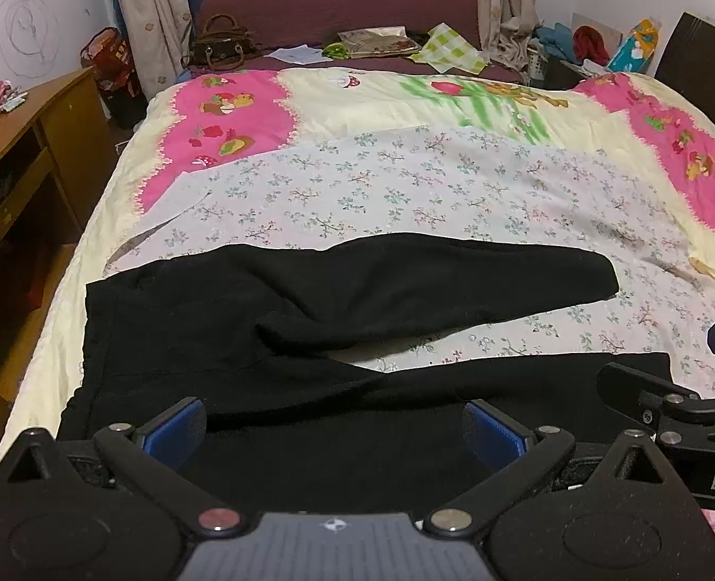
**Question:** How far are the black fleece pants at pixel <331, 291> and the surface at <45, 173> from each other?
**Answer:** 93.8 centimetres.

**Question:** Work out whether the surface at <536, 323> or the floral bedsheet at pixel <437, 191> is the more distant one.
**Answer:** The floral bedsheet at pixel <437, 191>.

**Question:** Can you tell me which is farther away, the black fleece pants at pixel <331, 291> or the surface at <45, 173>?
**Answer:** The surface at <45, 173>.

**Question:** What's the depth to the surface at <9, 313>?
**Answer:** 82.0 centimetres.

**Question:** How far back from the lens is the surface at <362, 206>?
**Answer:** 63.3 centimetres.

**Question:** Of the surface at <630, 199> and the surface at <583, 326>, which sits deeper in the scene?
**Answer:** The surface at <630, 199>.

**Question:** In this picture, how far from the camera is the surface at <582, 144>?
**Answer:** 87.2 centimetres.

